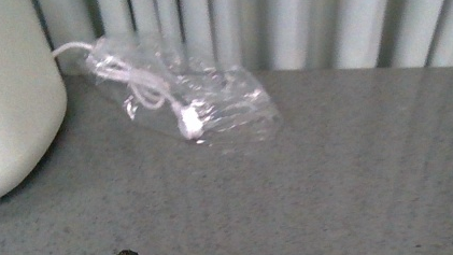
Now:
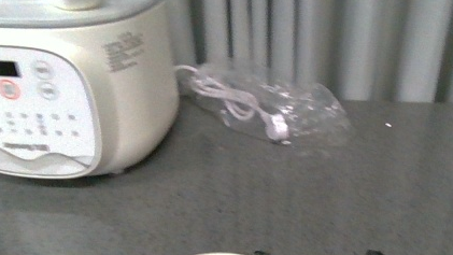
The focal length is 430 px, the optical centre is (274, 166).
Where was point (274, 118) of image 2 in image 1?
[186, 114]
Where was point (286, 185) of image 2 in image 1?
[198, 205]
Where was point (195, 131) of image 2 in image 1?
[94, 130]
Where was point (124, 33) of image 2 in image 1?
out of view
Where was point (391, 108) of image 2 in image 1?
[328, 79]
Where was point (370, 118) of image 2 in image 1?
[303, 96]
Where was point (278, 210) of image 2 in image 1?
[185, 245]
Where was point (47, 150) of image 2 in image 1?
out of view
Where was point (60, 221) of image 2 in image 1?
out of view
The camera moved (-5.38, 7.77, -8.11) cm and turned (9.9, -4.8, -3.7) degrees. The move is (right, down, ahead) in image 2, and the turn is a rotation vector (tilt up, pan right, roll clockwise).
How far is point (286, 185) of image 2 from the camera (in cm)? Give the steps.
Match in image 1: (198, 205)
Lens distortion: small
Without the rotation = (198, 205) rotated by (-9.9, 4.8, 3.7) degrees = (228, 277)
Disparity in y = 277 - 185 = 92 px
Pixels from centre = 277 - 166 = 111 px
Depth = (focal length · move down - pixels from centre · move ahead) / disparity = (430 · 7.77 - 111 · (-8.11)) / 92 = (3341.1 - (-900.21)) / 92 = 4241.31 / 92 = 46.1 cm
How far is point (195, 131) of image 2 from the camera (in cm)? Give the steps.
Match in image 1: (94, 130)
Lens distortion: small
Without the rotation = (94, 130) rotated by (-9.9, 4.8, 3.7) degrees = (136, 194)
Disparity in y = 194 - 131 = 63 px
Pixels from centre = 194 - 166 = 28 px
Depth = (focal length · move down - pixels from centre · move ahead) / disparity = (430 · 7.77 - 28 · (-8.11)) / 63 = (3341.1 - (-227.08)) / 63 = 3568.18 / 63 = 56.6 cm
